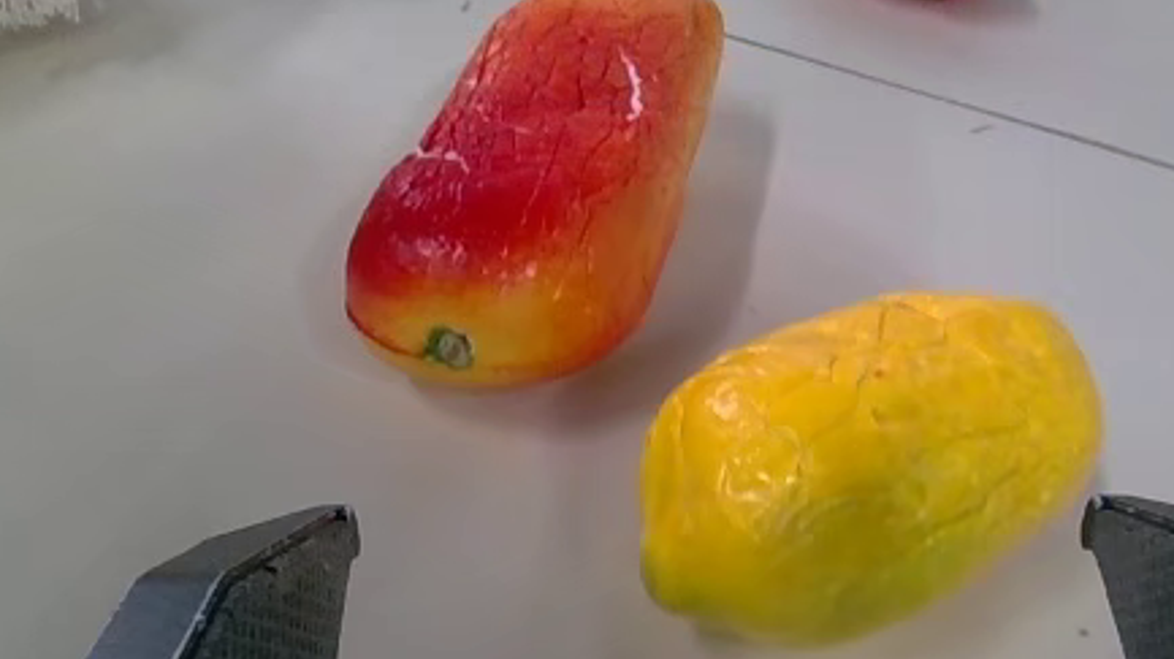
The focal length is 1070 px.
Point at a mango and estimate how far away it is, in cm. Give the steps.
Pixel: (546, 164)
Edge pixels: (428, 127), (679, 223)
Size in the image = sqrt((679 - 428)^2 + (223 - 127)^2) = 269 px
Physical size ≈ 4.9 cm
Distance from the camera = focal length * physical size / size in the image = 1070 * 4.9 / 269 = 19.5 cm
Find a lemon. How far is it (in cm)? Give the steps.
Pixel: (874, 462)
Edge pixels: (814, 317), (913, 613)
Size in the image = sqrt((913 - 814)^2 + (613 - 317)^2) = 312 px
Physical size ≈ 4.7 cm
Distance from the camera = focal length * physical size / size in the image = 1070 * 4.7 / 312 = 16.1 cm
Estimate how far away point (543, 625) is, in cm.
15.9
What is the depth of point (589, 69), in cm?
19.7
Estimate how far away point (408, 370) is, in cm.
18.5
